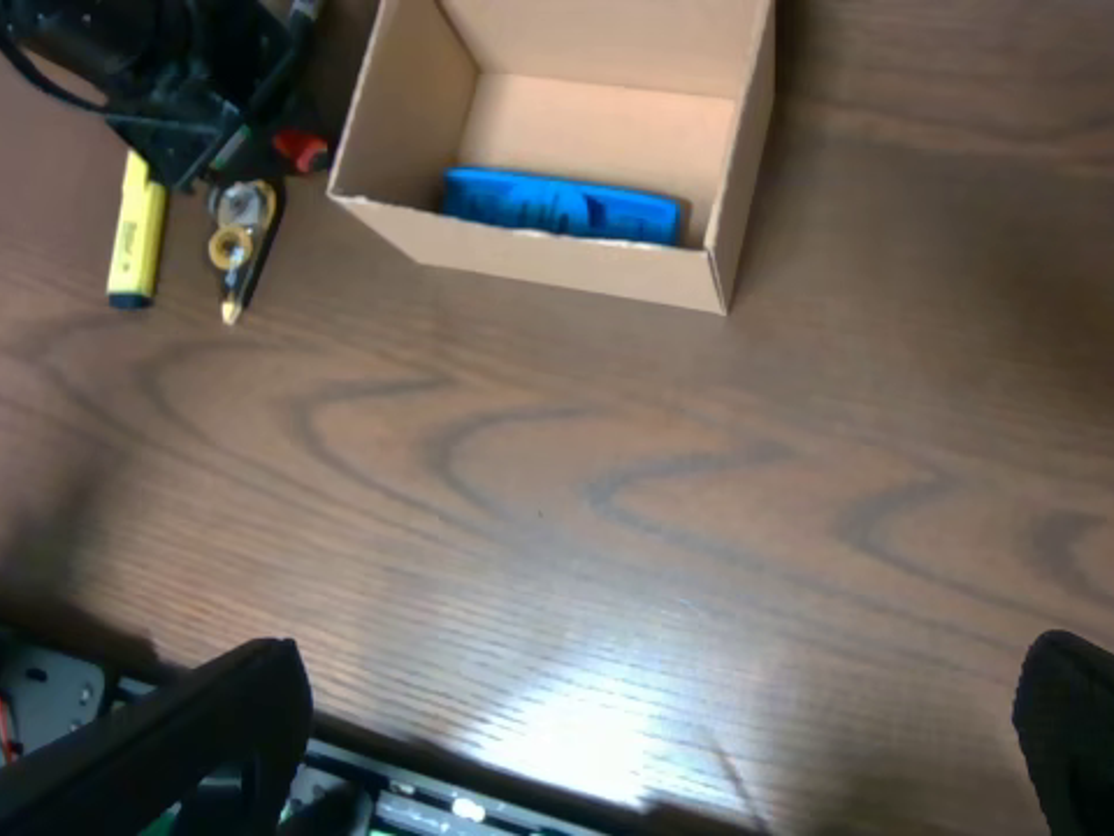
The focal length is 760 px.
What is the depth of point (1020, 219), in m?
0.403
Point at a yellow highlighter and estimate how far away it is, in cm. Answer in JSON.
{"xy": [142, 193], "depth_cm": 47.9}
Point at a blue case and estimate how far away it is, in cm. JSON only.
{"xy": [504, 198], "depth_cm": 42.3}
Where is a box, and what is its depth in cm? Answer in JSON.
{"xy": [602, 91], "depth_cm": 45.4}
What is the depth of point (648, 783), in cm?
38.8
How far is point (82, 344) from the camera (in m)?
0.485
